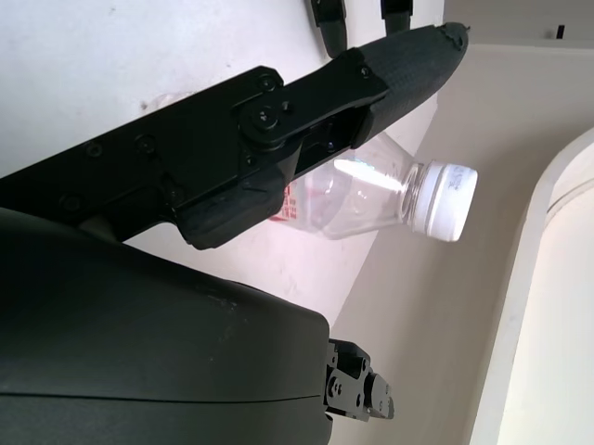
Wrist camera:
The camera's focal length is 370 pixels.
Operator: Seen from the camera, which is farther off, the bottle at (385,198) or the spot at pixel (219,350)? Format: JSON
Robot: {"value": "bottle at (385,198)"}
